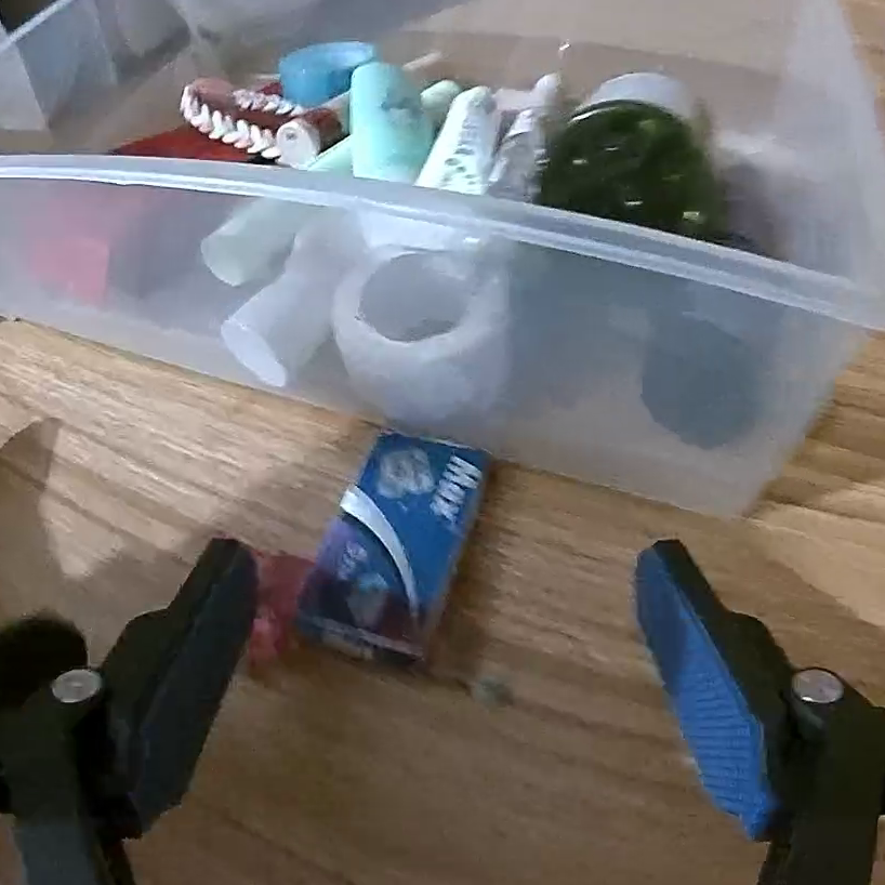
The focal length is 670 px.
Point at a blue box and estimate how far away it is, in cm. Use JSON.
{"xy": [379, 582], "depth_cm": 12.3}
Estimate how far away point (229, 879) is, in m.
0.099
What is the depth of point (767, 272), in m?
0.076
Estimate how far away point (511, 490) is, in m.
0.144
